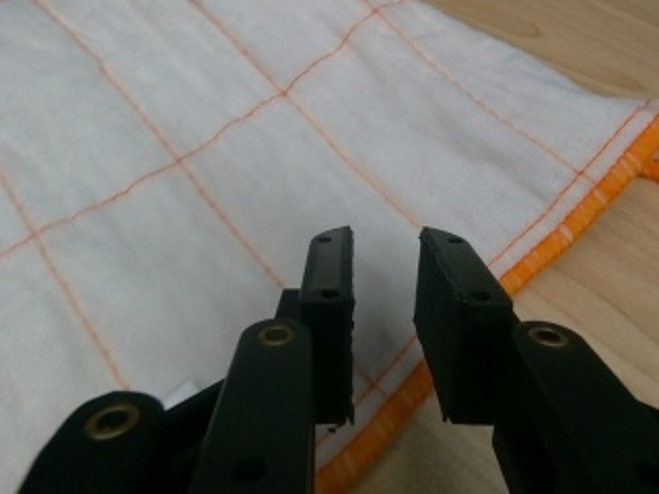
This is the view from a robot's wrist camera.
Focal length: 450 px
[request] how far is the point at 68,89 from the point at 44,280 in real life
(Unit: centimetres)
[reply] ~7.0 cm
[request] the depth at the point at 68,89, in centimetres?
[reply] ~15.0 cm
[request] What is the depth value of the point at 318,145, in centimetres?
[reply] ~15.1 cm
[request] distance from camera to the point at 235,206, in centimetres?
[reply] ~13.6 cm
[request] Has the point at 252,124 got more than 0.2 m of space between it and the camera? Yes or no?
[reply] No
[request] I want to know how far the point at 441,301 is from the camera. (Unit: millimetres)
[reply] ~81 mm
